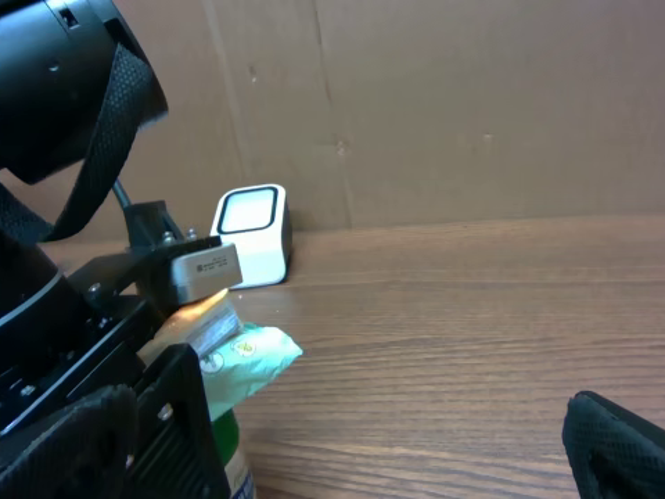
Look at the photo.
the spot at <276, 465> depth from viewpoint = 308 mm.
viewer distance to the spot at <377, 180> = 613 mm.
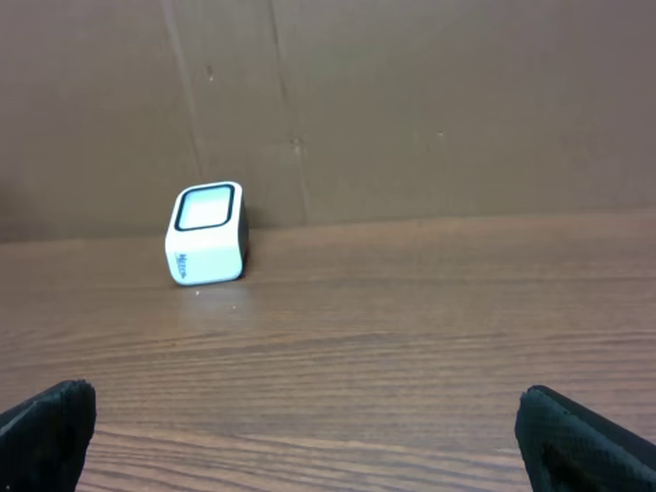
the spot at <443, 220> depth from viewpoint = 604 mm.
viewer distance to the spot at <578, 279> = 440 mm.
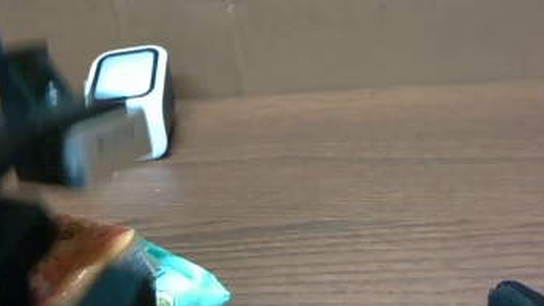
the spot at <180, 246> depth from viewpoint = 404 mm.
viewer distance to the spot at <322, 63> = 612 mm.
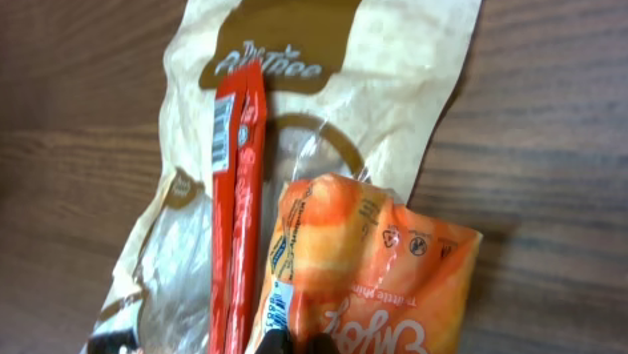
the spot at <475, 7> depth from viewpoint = 160 mm.
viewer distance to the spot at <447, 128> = 165 mm.
